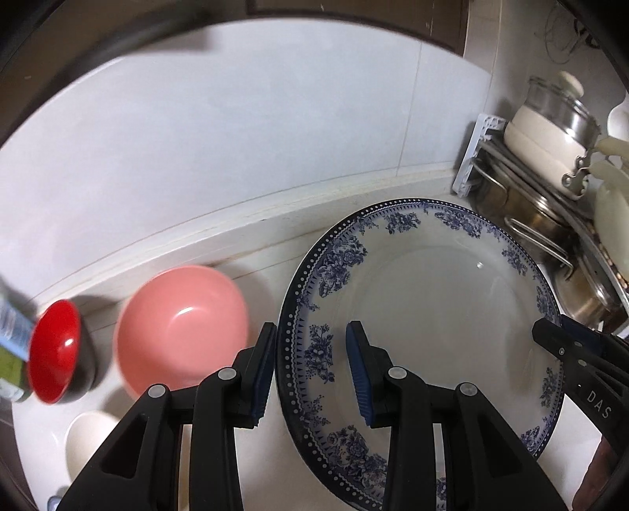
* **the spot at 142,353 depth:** 16.1 centimetres
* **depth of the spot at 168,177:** 17.2 centimetres
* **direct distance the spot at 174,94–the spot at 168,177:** 7.4 centimetres
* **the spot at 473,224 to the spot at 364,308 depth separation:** 2.8 centimetres
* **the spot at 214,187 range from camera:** 20.2 centimetres
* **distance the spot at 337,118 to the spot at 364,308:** 17.9 centimetres
